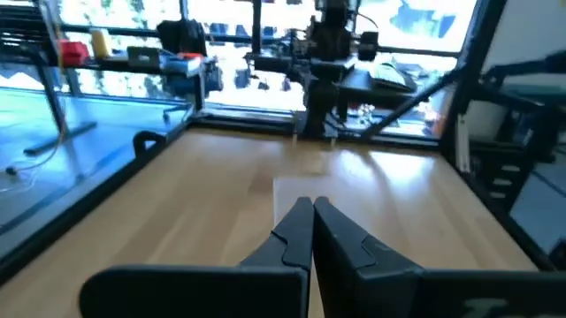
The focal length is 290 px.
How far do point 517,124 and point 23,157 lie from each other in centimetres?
313.7

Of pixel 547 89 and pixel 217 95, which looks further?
pixel 217 95

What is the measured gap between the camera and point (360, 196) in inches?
22.06

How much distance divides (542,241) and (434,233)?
0.609ft

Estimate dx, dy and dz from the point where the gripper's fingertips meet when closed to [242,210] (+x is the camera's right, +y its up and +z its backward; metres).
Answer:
(-0.085, -0.066, -0.393)

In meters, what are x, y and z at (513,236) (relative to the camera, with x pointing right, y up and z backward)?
(0.383, -0.125, -0.475)

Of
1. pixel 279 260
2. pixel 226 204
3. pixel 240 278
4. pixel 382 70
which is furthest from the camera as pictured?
pixel 382 70

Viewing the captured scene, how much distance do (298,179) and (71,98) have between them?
13.954 feet

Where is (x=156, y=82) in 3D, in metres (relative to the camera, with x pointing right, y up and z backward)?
(-1.508, 0.932, -3.345)

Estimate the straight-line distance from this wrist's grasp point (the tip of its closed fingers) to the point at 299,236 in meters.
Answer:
0.038

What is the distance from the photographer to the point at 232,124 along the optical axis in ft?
2.705

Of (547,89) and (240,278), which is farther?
(547,89)

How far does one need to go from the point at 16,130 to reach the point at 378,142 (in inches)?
137.11

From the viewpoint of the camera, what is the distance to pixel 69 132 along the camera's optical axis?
2788mm

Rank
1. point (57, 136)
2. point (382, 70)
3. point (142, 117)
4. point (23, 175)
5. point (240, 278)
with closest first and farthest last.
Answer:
point (240, 278) < point (382, 70) < point (23, 175) < point (57, 136) < point (142, 117)

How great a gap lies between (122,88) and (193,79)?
1.640m

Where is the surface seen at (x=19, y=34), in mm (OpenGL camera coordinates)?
(-1911, 915, -2045)

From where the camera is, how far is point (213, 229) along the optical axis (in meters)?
0.456

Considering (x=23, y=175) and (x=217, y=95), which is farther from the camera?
(x=217, y=95)

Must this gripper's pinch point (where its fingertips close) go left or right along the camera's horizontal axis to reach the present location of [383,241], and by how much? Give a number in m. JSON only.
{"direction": "right", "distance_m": 0.143}

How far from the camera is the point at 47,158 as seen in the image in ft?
7.520

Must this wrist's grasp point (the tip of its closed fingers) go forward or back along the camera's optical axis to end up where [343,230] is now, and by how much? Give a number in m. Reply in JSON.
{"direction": "back", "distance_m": 0.033}

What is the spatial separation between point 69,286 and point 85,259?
45mm

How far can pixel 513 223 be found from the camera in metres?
0.498

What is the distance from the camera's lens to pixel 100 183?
0.521 m

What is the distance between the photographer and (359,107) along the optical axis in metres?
1.003

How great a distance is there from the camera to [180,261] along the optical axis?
0.393m
